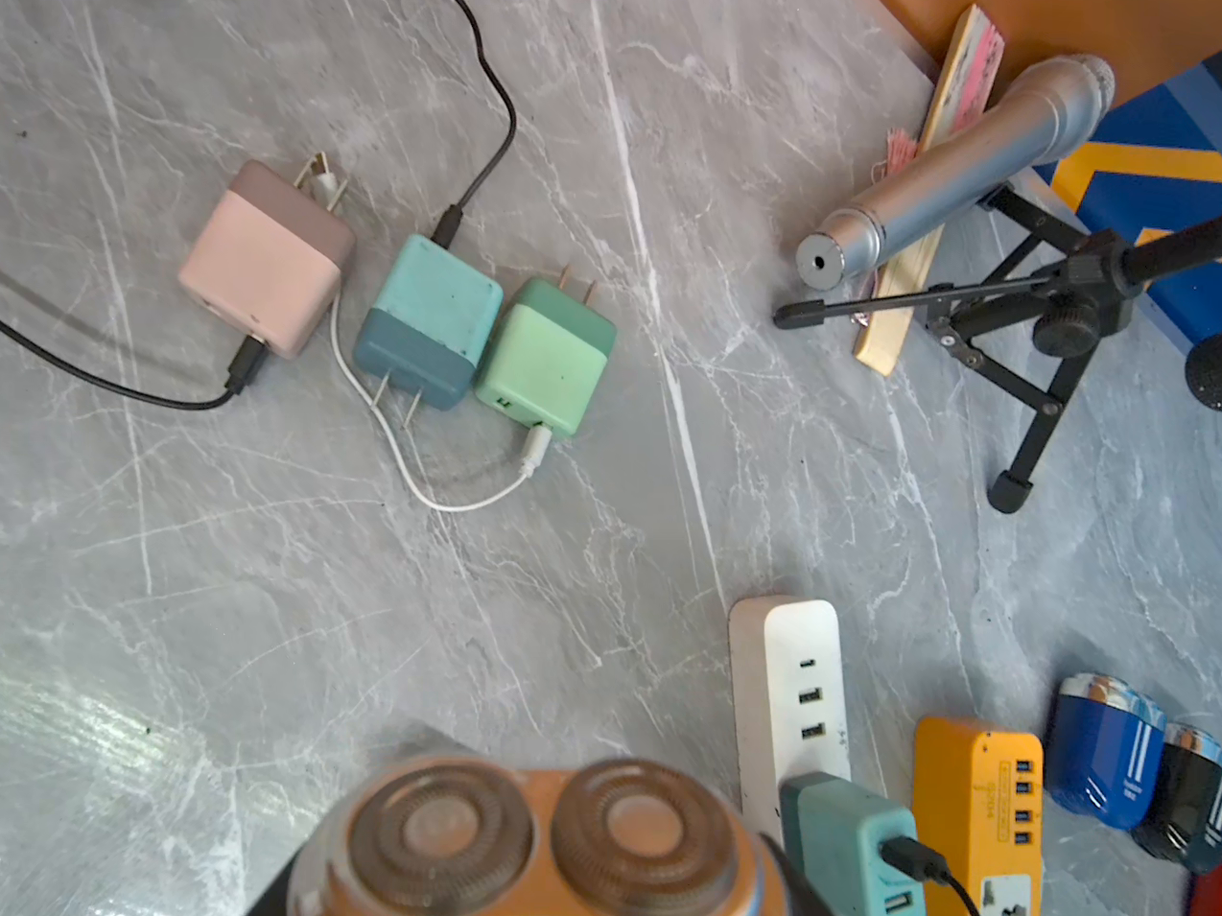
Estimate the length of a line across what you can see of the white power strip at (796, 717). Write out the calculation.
True size ≈ 4.7 cm
Edge pixels: (736, 722), (845, 714)
Size in the image = √((845 - 736)² + (722 - 714)²) = 109 px
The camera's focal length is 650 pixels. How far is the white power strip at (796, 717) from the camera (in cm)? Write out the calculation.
Distance = focal length · true size / size in the image = 650 · 4.7 / 109 = 28.0 cm
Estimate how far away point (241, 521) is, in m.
0.228
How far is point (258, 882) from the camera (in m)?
0.223
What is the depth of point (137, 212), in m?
0.223
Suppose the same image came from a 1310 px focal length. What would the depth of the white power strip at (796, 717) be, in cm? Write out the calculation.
Distance = focal length · true size / size in the image = 1310 · 4.7 / 109 = 56.5 cm
